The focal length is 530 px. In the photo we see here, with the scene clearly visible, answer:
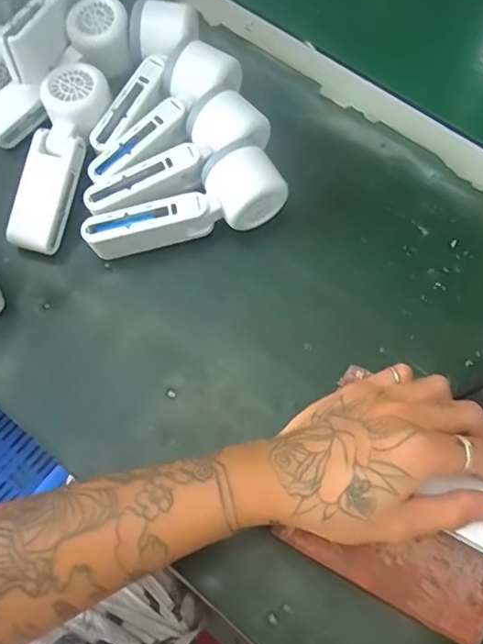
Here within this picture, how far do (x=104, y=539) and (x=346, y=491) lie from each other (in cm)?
14.0

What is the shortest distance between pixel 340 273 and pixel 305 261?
3.2 cm

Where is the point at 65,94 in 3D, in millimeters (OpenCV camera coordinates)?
(-148, -192, 442)

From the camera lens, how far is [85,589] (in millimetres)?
304

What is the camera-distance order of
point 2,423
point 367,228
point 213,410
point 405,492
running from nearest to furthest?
point 405,492 → point 213,410 → point 367,228 → point 2,423

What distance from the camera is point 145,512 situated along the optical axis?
305 mm

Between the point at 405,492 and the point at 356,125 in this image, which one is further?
the point at 356,125

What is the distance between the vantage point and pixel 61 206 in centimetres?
44.2

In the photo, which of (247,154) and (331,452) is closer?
(331,452)

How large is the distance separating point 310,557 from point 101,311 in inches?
9.80

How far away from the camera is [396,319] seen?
0.437 m

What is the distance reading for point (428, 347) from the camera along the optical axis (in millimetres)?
425

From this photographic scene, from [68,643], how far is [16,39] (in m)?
0.515

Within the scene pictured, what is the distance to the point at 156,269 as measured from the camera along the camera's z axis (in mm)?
450

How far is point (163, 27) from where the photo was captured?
0.473 meters

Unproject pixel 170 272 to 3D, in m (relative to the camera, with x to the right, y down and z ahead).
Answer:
(-0.061, -0.042, 0.450)

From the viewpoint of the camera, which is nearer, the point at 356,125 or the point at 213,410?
the point at 213,410

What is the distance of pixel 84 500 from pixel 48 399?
132mm

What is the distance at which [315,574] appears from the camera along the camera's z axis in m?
0.360

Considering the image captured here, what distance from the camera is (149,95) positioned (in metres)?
0.463

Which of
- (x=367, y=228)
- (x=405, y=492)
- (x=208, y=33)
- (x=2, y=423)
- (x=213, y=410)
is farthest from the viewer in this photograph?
(x=2, y=423)

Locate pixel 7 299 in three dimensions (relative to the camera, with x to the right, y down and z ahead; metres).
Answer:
(-0.197, -0.019, 0.445)

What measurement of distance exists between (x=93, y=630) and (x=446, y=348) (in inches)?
16.07
